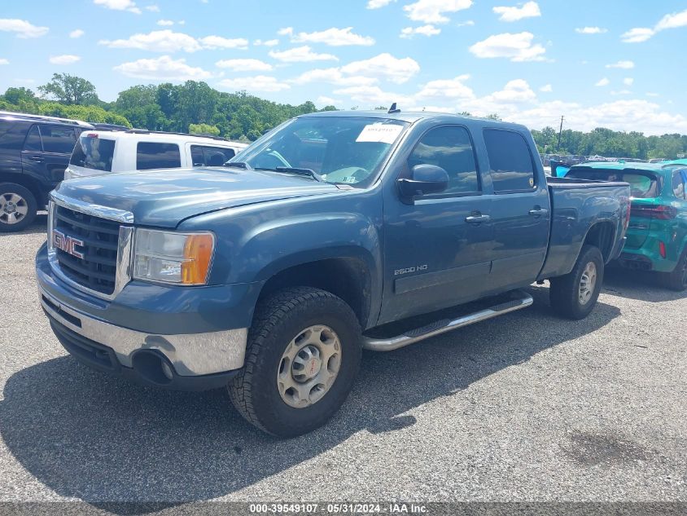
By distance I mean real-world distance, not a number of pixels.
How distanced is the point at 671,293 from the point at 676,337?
2.48 metres

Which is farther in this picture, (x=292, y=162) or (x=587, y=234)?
(x=587, y=234)

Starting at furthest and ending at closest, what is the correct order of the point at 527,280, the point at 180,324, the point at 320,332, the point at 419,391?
1. the point at 527,280
2. the point at 419,391
3. the point at 320,332
4. the point at 180,324

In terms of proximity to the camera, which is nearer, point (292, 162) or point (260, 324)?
point (260, 324)

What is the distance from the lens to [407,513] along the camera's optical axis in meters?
2.73

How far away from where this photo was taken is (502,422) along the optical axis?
3.74 metres

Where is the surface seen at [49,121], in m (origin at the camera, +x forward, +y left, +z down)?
(10.21, 5.27, -2.45)

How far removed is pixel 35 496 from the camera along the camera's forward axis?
2.66m

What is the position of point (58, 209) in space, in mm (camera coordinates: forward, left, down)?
(3548, 1777, -304)

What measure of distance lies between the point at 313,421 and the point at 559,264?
3.34m

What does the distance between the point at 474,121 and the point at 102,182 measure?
115 inches

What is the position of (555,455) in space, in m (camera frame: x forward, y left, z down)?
(3.36, -1.25, 1.16)

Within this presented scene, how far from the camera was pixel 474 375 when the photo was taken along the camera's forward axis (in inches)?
178

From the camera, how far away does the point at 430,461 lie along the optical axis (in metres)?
3.20

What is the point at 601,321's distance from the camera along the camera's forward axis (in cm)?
633

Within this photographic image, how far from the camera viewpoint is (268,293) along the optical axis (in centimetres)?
330

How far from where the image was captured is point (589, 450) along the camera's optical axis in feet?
11.3

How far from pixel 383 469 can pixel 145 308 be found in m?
1.52

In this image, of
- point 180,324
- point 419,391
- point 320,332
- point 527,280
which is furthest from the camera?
point 527,280

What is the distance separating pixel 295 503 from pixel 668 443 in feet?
8.04

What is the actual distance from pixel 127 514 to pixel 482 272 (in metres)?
3.07

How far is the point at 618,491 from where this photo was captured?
9.94 feet

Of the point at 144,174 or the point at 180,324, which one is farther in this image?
the point at 144,174
